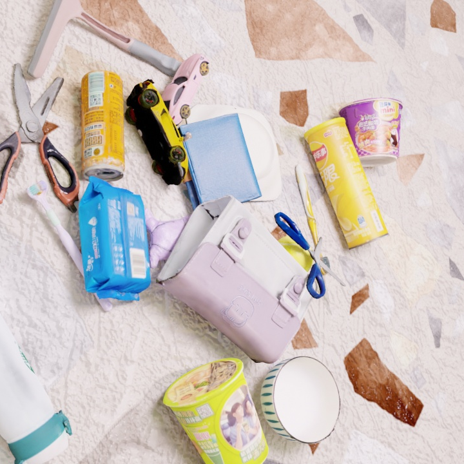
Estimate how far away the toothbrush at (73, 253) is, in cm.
75.7
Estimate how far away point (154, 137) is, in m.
0.82
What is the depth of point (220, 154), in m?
0.84
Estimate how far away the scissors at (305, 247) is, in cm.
84.9
